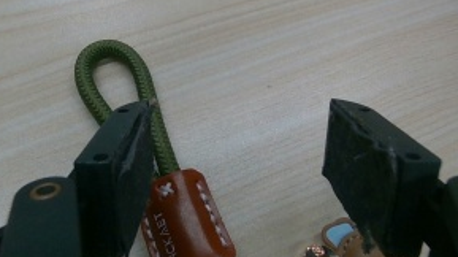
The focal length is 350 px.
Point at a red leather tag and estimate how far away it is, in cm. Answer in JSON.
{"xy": [187, 238], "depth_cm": 10.4}
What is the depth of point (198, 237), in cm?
10.4
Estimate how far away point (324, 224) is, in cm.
12.4
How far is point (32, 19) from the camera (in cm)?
15.3
